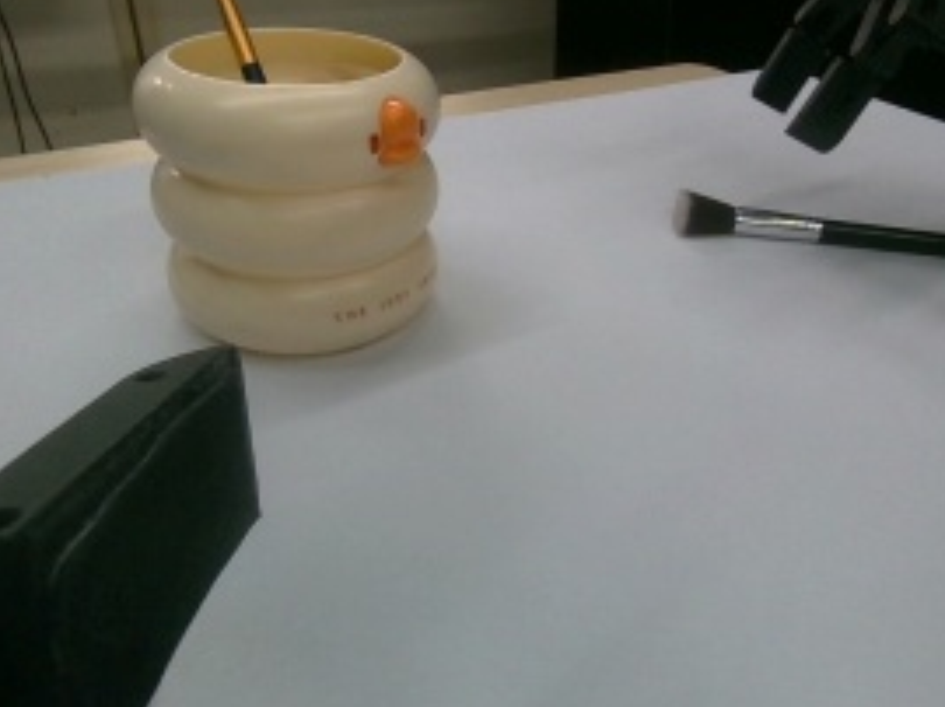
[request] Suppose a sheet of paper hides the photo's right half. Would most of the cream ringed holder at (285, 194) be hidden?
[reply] no
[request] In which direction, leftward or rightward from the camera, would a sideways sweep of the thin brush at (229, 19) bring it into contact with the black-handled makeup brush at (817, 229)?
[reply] rightward
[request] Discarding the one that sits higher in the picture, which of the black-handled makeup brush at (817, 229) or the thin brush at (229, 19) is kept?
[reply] the black-handled makeup brush
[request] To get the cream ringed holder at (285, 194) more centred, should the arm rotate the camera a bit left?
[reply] yes
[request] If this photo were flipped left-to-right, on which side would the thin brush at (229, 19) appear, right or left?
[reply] right
